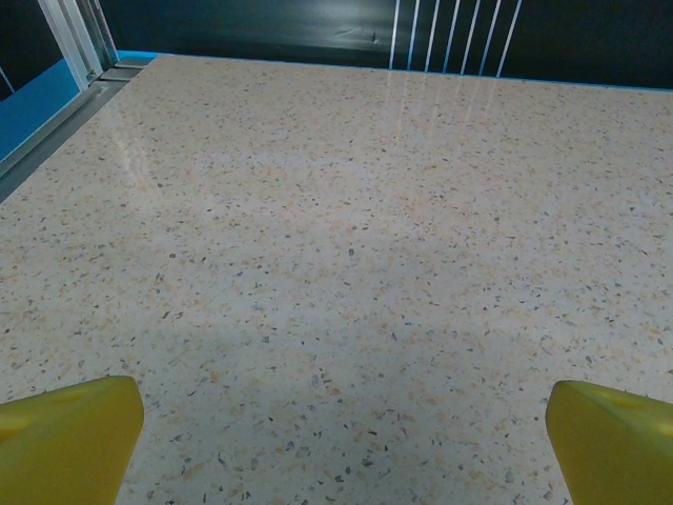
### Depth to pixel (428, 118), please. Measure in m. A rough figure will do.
approximately 0.34 m

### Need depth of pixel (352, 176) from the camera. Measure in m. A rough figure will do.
approximately 0.28 m

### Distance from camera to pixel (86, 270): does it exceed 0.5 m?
no

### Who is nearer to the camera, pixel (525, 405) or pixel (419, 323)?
pixel (525, 405)

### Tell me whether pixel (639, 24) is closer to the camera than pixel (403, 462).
no

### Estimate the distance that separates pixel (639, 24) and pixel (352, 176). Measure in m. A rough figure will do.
approximately 0.33 m

